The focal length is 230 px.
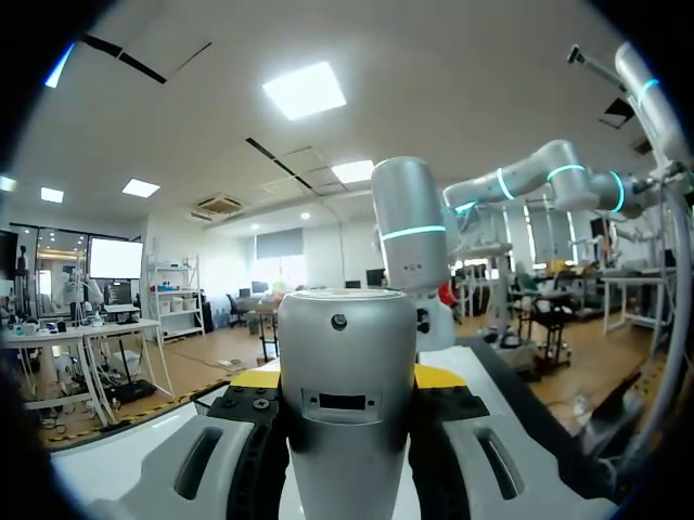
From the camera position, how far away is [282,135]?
220.5 centimetres

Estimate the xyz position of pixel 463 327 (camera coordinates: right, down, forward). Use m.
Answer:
(1.903, 1.025, 3.506)

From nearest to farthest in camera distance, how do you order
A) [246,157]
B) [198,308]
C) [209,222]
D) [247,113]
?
[247,113] < [246,157] < [198,308] < [209,222]

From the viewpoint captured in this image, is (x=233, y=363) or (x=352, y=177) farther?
(x=352, y=177)

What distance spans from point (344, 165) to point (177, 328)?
14.521 feet

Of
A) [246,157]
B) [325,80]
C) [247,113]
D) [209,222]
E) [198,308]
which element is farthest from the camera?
[209,222]

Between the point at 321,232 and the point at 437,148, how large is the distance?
3.21 m

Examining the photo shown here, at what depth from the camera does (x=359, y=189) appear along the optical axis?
157.71 inches

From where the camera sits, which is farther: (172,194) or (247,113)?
(172,194)

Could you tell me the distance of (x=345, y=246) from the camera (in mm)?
5053

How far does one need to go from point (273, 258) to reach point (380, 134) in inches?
153.37

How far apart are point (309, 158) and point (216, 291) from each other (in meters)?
3.88

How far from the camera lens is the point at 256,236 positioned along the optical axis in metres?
5.46

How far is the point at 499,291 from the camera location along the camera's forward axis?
6.232 ft

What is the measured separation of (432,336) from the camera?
29.1 cm

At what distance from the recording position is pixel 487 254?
1810 mm

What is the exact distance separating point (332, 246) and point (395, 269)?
4.84m

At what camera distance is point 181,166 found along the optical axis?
2214 millimetres

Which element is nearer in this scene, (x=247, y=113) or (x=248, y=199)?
(x=247, y=113)

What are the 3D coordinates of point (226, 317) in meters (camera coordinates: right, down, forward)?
(-3.068, 1.225, 4.909)

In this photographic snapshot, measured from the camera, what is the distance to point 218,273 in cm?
487.3

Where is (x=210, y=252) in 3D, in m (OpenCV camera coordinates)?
(-3.374, -0.355, 4.750)

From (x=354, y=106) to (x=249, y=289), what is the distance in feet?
15.94
